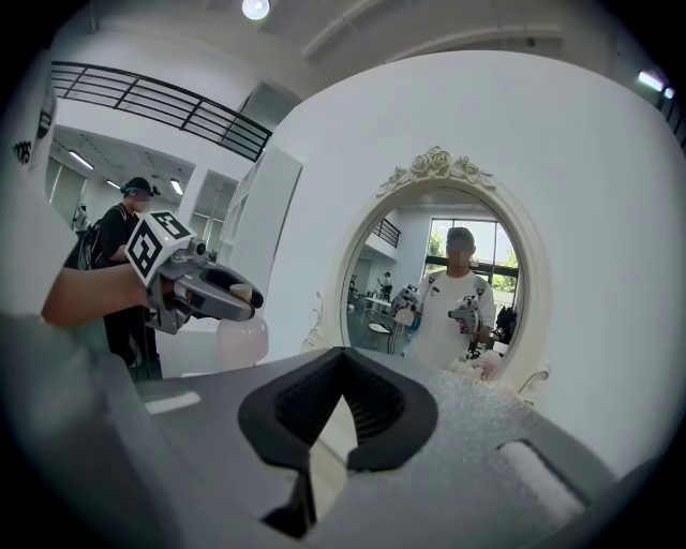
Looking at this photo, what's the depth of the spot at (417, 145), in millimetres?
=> 379 millimetres
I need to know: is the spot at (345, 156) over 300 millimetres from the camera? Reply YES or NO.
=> YES
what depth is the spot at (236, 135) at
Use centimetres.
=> 219.3 centimetres
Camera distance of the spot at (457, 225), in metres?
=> 0.316 metres
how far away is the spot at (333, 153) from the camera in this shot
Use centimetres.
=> 69.0 centimetres
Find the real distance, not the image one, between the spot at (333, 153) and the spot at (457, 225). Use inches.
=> 26.6 inches
